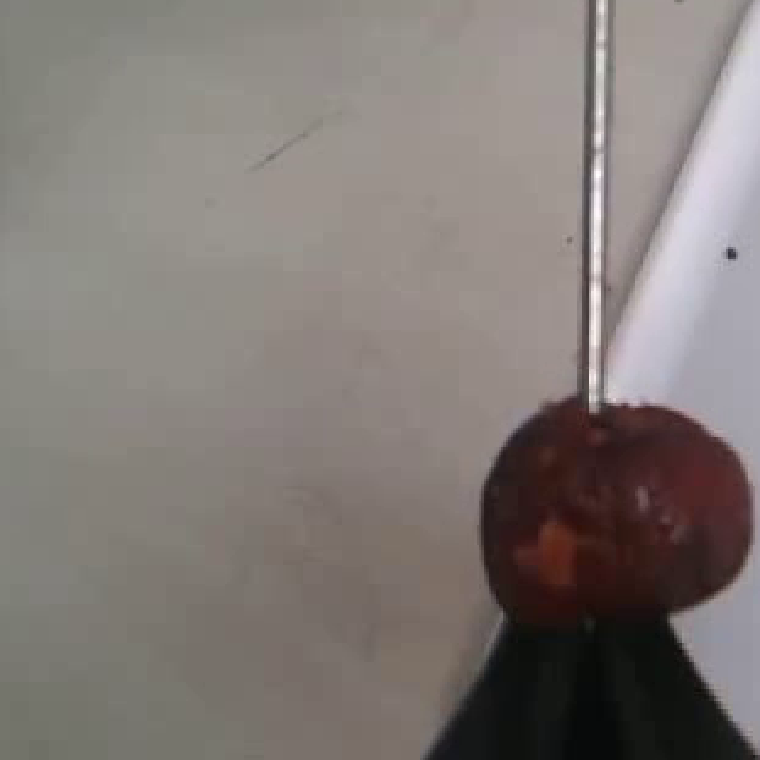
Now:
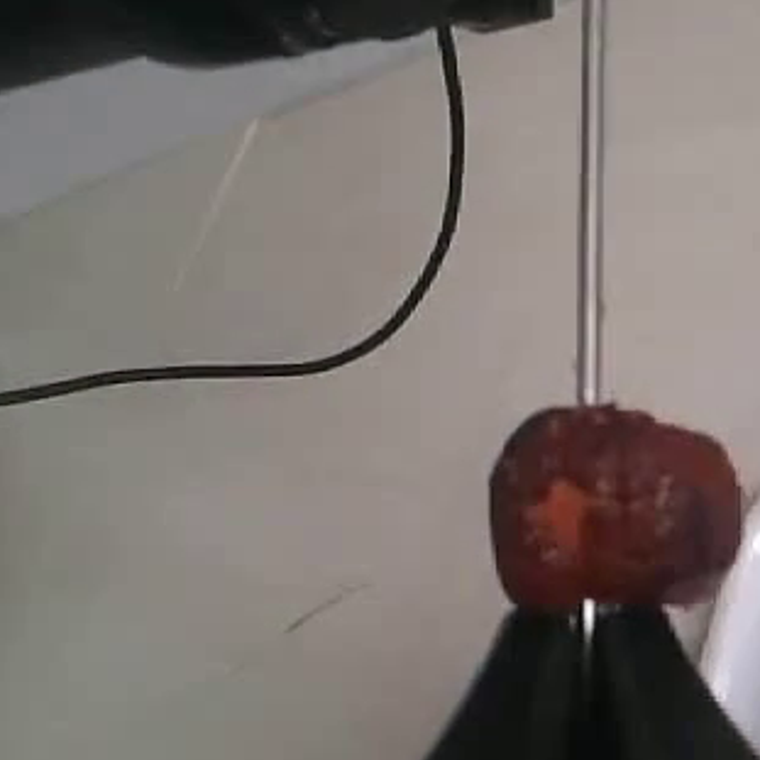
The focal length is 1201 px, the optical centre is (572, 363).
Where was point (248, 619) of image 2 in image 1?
[219, 161]
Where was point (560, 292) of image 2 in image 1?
out of view
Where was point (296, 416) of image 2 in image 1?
out of view
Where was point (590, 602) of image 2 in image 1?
moved
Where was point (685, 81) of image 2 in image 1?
out of view
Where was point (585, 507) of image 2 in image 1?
moved
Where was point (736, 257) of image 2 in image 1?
out of view
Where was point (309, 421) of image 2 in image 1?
out of view
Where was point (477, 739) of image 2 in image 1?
on the gripper
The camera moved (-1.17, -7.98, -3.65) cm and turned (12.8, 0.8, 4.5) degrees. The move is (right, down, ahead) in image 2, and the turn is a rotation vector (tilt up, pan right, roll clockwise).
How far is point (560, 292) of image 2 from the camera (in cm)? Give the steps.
In image 1: out of view, so can't triangulate
Estimated depth ≈ 53.0 cm
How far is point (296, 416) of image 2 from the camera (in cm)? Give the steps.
In image 1: out of view, so can't triangulate
Estimated depth ≈ 65.3 cm
